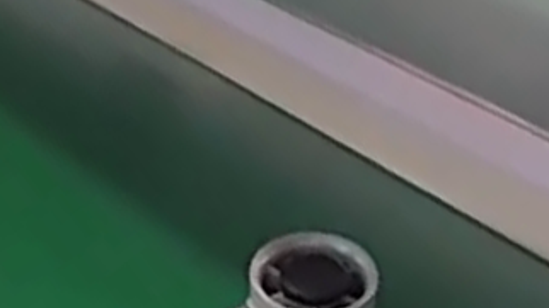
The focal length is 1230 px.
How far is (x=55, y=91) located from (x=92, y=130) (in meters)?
0.061

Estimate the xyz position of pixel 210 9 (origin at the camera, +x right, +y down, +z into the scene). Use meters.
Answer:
(-0.050, -0.114, 0.972)

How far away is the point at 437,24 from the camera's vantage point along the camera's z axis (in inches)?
72.75

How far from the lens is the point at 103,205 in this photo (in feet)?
4.654

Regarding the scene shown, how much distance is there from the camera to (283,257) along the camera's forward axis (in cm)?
57.0

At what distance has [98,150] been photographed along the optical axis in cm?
137.1

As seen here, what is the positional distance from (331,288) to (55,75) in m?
0.787

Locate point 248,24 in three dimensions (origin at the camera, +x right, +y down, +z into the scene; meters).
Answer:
(-0.021, -0.104, 0.995)

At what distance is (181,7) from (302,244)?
424 mm

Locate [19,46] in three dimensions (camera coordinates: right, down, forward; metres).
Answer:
(-0.264, -0.111, 1.260)

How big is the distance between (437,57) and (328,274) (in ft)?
4.458

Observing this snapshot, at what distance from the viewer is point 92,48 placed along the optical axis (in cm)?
123.3

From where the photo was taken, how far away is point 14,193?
137.6 centimetres

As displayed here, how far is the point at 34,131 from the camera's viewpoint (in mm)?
1365

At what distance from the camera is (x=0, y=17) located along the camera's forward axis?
1224 mm

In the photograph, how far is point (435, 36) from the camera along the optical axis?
6.126 feet
